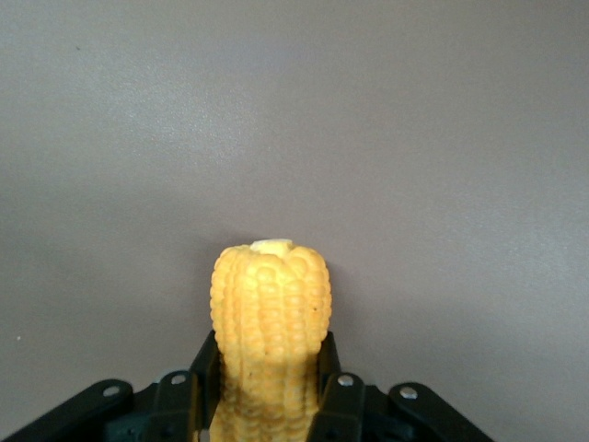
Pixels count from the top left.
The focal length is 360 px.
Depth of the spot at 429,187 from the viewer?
6.7 in.

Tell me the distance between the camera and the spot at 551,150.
6.6 in.

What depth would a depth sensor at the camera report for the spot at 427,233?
6.7 in.

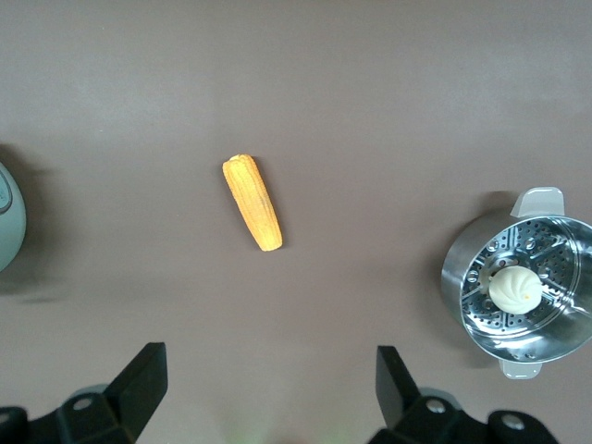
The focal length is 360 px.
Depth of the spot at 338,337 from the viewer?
24.9 in.

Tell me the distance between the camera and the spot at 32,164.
22.3 in.

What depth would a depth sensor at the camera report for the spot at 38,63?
21.0 in.

